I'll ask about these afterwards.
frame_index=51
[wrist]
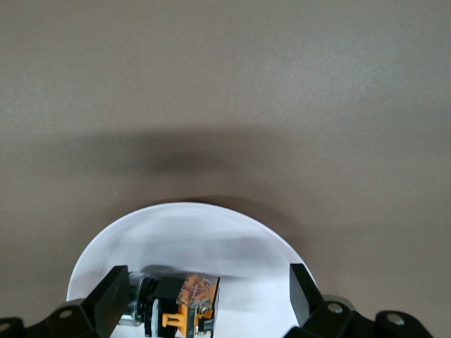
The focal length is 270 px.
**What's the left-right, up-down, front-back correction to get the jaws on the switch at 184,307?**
1.6 cm left, 2.9 cm down, 0.7 cm forward

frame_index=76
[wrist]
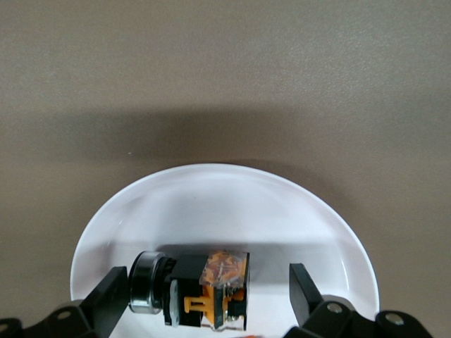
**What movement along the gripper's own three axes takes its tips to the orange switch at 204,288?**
0.1 cm left, 0.1 cm down, 2.0 cm back

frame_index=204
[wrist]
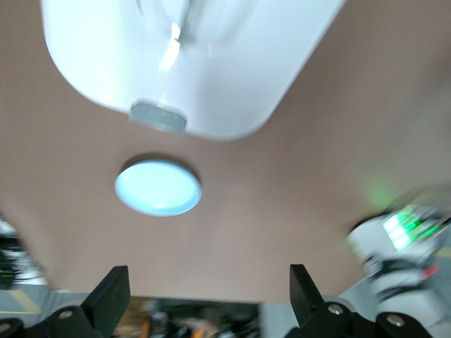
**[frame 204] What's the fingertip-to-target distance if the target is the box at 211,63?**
20.4 cm

